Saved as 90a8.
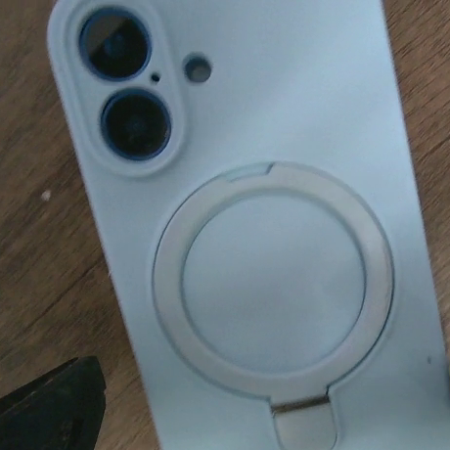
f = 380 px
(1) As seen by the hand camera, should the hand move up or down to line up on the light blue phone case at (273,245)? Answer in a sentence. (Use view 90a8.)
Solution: In the wrist camera frame, the gripper points at the light blue phone case at (273,245) by going up.
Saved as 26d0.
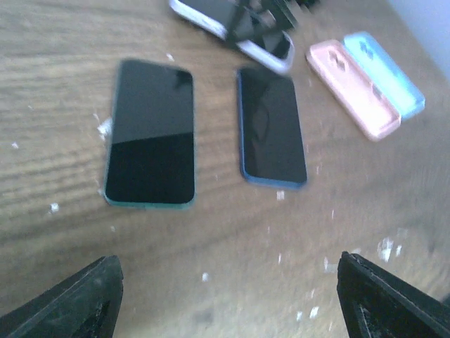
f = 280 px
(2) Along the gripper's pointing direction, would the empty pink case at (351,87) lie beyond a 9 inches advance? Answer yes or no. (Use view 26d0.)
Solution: Yes.
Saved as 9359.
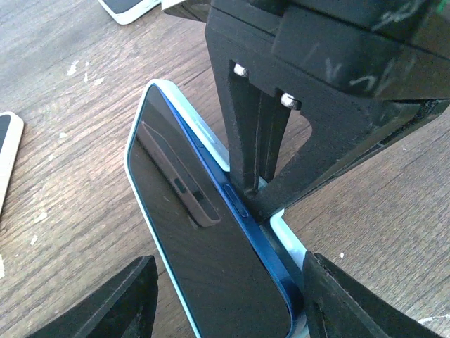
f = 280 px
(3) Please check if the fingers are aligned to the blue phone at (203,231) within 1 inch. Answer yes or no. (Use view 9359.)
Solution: Yes.
